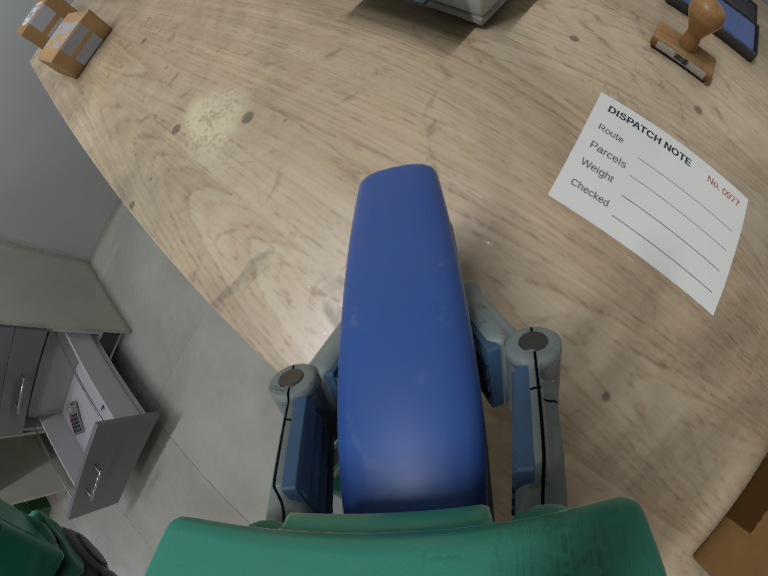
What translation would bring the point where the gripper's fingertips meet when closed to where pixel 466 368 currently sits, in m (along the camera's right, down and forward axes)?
(0.008, 0.003, -0.044)

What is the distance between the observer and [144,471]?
4.116 ft

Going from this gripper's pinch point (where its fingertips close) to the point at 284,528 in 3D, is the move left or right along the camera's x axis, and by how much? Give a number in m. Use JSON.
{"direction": "left", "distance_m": 0.027}

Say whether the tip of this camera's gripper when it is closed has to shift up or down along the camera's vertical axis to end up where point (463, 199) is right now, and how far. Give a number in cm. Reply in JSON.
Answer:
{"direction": "up", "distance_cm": 7.2}

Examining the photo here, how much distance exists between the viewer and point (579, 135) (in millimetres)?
216

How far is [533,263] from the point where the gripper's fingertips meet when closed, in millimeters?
124

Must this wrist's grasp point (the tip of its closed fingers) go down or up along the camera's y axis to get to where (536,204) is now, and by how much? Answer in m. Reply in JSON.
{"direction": "up", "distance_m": 0.069}

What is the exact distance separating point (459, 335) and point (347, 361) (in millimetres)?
28

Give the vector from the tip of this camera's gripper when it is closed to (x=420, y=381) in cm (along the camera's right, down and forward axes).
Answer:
(-0.3, 0.6, -4.5)

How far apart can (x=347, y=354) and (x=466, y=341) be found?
3.0cm

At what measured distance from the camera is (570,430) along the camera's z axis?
19.5cm

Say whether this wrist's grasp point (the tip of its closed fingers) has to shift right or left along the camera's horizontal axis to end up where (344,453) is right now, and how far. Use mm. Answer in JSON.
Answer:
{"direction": "left", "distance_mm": 20}

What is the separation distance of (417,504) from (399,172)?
11.5 centimetres

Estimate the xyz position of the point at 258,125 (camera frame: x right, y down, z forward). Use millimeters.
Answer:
(-105, -136, 275)

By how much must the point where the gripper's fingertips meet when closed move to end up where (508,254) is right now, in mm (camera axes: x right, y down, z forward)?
(66, -36, 92)

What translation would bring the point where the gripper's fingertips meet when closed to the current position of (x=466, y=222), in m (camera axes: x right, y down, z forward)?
(0.041, -0.057, 0.101)

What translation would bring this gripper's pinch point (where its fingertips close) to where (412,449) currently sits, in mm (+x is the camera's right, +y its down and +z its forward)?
(-5, 19, -53)

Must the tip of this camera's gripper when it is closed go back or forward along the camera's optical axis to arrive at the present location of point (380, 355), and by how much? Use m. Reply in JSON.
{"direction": "back", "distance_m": 0.039}

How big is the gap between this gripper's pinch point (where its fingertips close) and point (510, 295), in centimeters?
11.1

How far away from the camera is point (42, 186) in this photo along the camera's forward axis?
41.36 inches
